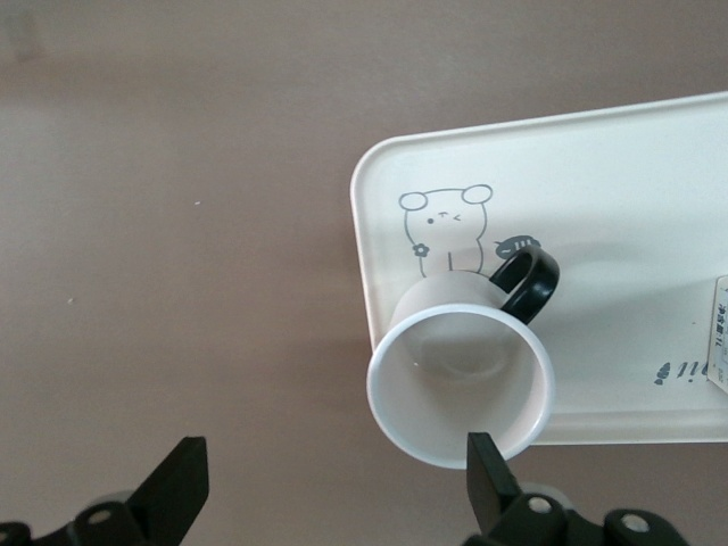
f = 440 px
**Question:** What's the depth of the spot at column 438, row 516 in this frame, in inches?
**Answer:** 14 in.

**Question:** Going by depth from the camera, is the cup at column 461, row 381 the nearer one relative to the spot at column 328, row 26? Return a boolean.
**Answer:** false

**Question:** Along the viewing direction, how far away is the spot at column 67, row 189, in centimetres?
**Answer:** Somewhere near 33 cm.

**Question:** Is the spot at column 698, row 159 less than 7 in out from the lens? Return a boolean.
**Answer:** false

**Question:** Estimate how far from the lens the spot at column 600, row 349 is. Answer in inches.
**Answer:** That's 12 in.

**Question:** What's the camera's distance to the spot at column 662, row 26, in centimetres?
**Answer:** Around 24 cm.

